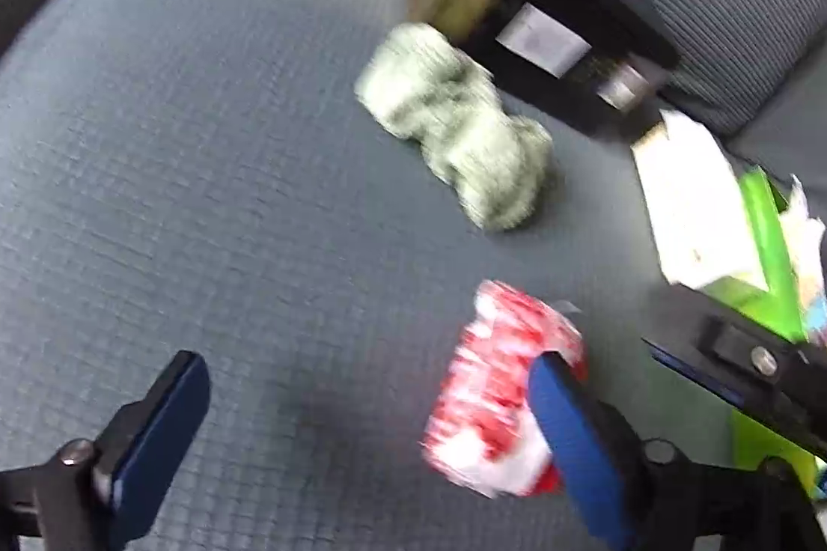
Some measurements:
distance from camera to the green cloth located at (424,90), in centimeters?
Close to 18.7cm.
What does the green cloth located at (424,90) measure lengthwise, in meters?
I'd say 0.097m.
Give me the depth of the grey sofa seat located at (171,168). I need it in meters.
Looks like 0.154m.
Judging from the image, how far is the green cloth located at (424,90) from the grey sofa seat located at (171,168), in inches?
Around 4.2in.
